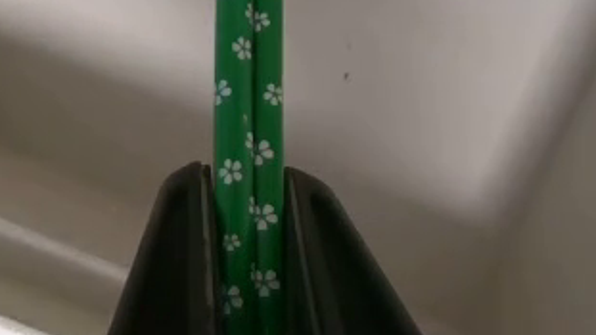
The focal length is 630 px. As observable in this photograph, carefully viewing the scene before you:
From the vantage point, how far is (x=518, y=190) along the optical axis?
0.39 metres

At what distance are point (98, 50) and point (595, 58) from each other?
276 millimetres

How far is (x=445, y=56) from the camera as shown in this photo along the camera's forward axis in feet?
1.24

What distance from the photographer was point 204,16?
0.36 meters

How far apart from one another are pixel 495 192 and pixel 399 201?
0.06 m

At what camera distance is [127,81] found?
0.37 metres

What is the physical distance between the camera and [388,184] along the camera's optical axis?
388mm

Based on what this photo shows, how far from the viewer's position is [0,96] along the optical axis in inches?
14.14

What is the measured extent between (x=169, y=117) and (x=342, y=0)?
11.9 cm

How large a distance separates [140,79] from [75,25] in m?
0.05

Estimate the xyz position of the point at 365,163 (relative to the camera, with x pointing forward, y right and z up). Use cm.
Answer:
(38.5, 3.8, 0.2)

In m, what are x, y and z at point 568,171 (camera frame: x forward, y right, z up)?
(0.354, 0.138, -0.003)

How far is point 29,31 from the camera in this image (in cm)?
35.7

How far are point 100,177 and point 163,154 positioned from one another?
0.04 metres

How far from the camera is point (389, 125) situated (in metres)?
0.38

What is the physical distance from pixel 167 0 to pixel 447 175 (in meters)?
0.19

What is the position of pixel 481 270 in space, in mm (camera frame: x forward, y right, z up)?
(399, 109, -63)

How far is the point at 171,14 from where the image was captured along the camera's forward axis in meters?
0.36
